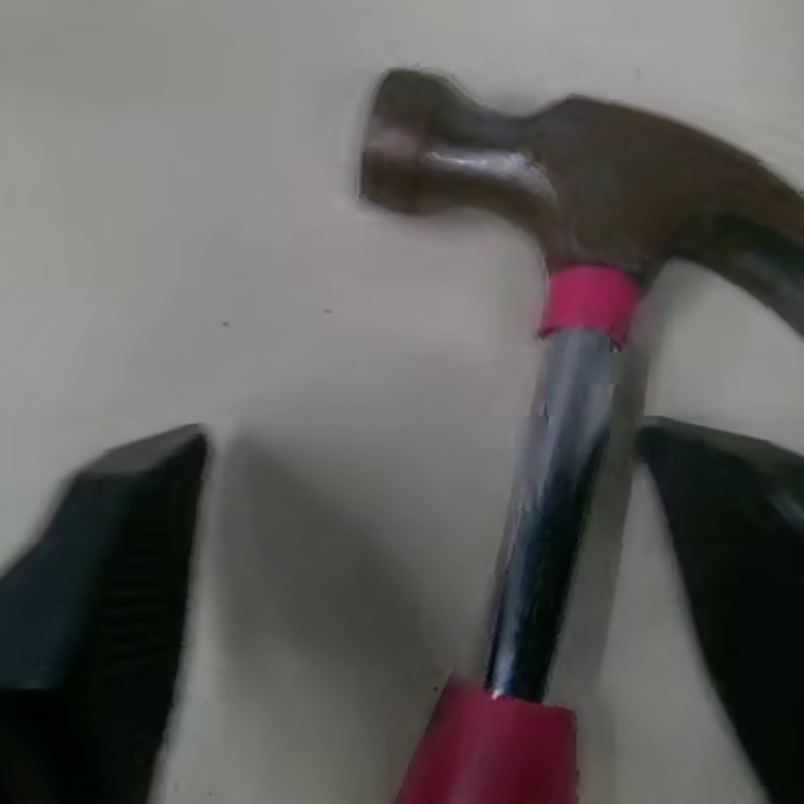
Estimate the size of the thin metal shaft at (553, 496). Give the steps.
Actual size ≈ 4.2 cm
Edges: (509, 693), (591, 328)
Size in the image = √((591 − 509)² + (693 − 328)²) = 374 px
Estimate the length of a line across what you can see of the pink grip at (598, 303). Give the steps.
Actual size ≈ 1.0 cm
Edges: (547, 296), (634, 309)
Size in the image = √((634 − 547)² + (309 − 296)²) = 88 px
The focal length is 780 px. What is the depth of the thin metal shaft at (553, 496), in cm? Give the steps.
Depth = focal length × actual size / size in the image = 780 × 4.2 / 374 = 8.8 cm
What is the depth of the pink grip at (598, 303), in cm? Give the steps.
Depth = focal length × actual size / size in the image = 780 × 1.0 / 88 = 8.9 cm
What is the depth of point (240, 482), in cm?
9.7
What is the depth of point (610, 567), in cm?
9.3
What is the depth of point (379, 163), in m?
0.101
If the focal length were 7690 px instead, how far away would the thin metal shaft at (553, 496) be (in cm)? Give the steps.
Depth = focal length × actual size / size in the image = 7690 × 4.2 / 374 = 86.4 cm
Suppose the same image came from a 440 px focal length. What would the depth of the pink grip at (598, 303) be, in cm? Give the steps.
Depth = focal length × actual size / size in the image = 440 × 1.0 / 88 = 5.0 cm
